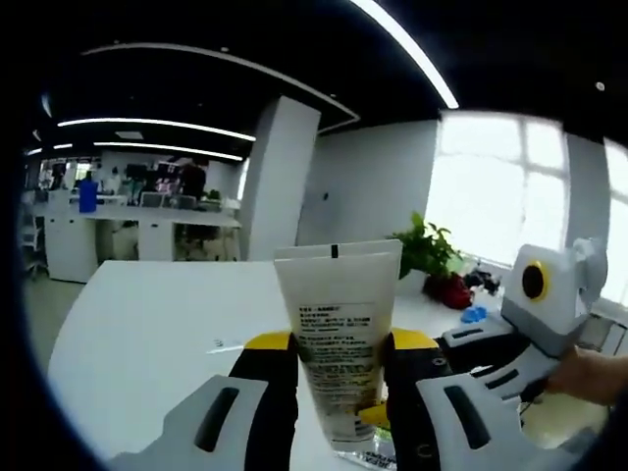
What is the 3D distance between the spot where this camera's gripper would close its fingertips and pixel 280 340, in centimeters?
3.8

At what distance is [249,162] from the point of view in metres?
2.590

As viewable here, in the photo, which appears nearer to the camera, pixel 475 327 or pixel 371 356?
pixel 371 356

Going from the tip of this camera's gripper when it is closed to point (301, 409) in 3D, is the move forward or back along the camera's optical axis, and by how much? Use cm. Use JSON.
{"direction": "forward", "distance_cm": 13.5}

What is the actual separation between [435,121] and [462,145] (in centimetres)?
47.5

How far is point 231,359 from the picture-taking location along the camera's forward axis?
13.21 inches

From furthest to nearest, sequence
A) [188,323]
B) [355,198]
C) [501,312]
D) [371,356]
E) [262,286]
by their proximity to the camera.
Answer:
[355,198], [262,286], [188,323], [501,312], [371,356]

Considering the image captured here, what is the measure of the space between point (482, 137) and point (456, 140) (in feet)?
1.076

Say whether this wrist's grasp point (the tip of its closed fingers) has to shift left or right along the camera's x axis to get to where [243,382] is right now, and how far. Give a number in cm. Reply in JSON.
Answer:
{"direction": "left", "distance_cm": 3.2}

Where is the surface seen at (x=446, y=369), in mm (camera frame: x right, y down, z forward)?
(45, 51, 63)

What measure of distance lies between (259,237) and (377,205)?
1.564m

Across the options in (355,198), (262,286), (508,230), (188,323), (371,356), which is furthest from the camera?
(355,198)

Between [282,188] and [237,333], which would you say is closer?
[237,333]

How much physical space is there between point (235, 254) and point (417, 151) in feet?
8.626

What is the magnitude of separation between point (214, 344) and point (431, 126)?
9.142 feet

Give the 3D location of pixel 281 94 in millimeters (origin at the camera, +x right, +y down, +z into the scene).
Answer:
(-683, -1888, 2116)

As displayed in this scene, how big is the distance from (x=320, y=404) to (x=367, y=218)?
2641 mm

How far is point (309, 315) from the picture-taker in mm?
97

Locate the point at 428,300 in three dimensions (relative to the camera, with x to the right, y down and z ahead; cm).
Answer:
(43.0, 26.8, 86.0)

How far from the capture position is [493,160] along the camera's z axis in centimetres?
163.5

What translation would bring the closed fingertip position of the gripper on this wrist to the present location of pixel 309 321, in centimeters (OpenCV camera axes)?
(-1.0, -1.1, -2.7)

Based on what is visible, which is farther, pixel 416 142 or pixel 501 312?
pixel 416 142

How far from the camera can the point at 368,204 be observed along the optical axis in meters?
2.669

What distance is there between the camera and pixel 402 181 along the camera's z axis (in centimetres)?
235.8

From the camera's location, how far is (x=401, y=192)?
2367 mm

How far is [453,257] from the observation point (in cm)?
87.3

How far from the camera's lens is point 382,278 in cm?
9.2
